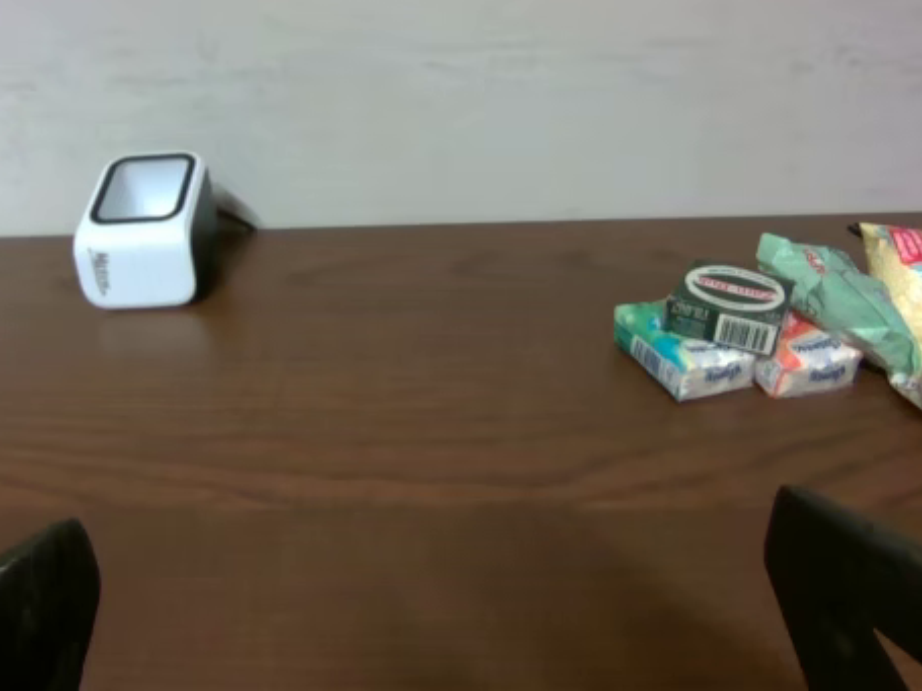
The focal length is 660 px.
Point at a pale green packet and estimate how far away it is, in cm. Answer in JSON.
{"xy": [839, 296], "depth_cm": 39.4}
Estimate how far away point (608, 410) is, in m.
0.38
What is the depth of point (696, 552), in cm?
29.1
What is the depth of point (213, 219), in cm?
58.1
